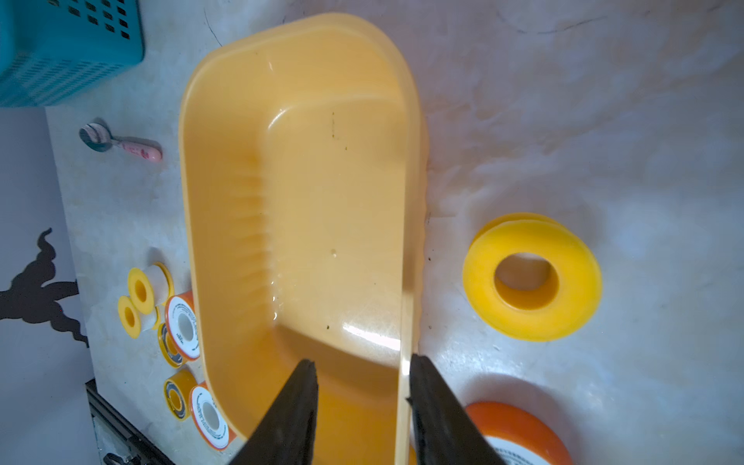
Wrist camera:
Say the move that gets the fingers lined up with the empty storage box at pixel (225, 210).
1: left by 4.4 inches; up by 0.3 inches 2: right by 4.4 inches; up by 0.3 inches
1
From the end effector's own viewpoint, up or down to point at the plain yellow spool at pixel (576, 281)?
1: up 2: down
1
Sideways move to line up with the plain yellow spool at pixel (576, 281), please.
1: left by 3.8 inches 2: right by 3.8 inches
2
tcp to the empty storage box at pixel (225, 210) along the approach axis, how far
1: 4.9 inches 2: 2.4 inches 3: 0.6 inches 4: 1.1 inches
1
Question for the scene: gripper goes 3 inches ahead in its facing direction — is the plain yellow spool at pixel (576, 281) still beyond it?
1: Yes 2: No
2
